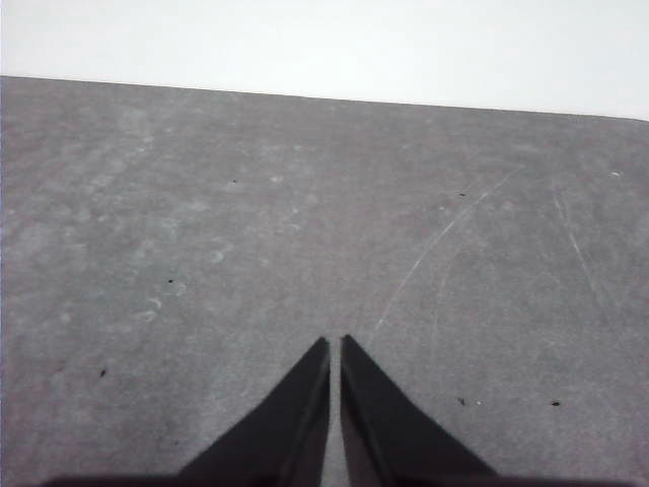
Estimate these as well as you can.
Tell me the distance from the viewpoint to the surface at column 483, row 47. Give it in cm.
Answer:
~63.9 cm.
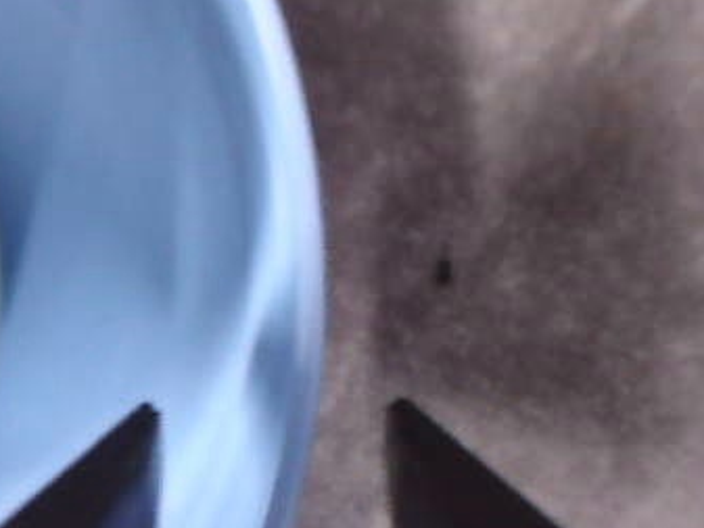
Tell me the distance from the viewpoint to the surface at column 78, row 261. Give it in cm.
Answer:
~14.9 cm.
